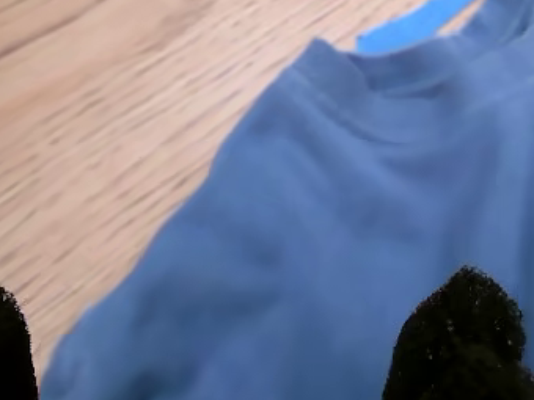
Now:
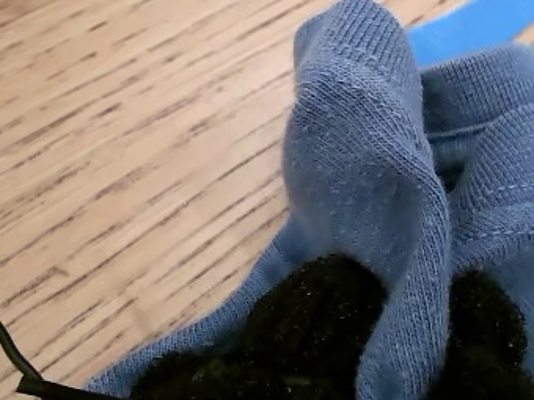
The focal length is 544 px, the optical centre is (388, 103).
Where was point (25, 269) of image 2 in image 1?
[216, 129]
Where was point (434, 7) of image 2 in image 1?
[404, 8]
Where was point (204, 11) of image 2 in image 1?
[283, 16]
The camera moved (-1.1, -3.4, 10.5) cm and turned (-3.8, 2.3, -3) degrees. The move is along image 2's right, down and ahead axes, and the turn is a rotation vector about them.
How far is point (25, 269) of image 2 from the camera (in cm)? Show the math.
Match in image 1: (216, 129)
Lens distortion: small
Without the rotation = (216, 129) rotated by (3.8, -2.3, 3) degrees = (192, 83)
Shift in y = 83 - 269 = -186 px
Pixels from centre = 83 - 103 = -20 px
Depth = (focal length * move down - pixels from centre * move ahead) / shift = (544 * (-3.4) - (-20) * 10.5) / (-186) = (-1849.6 - (-210)) / (-186) = -1639.6 / (-186) = 8.8 cm
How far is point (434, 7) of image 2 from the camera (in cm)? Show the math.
Match in image 1: (404, 8)
Lens distortion: small
Without the rotation = (404, 8) rotated by (3.8, -2.3, 3) degrees = (388, -29)
Shift in x = 388 - 434 = -46 px
Pixels from centre = 388 - 388 = 0 px
Depth = (focal length * move right - pixels from centre * move ahead) / shift = (544 * (-1.1) - 0 * 10.5) / (-46) = (-598.4 - 0) / (-46) = -598.4 / (-46) = 13.0 cm
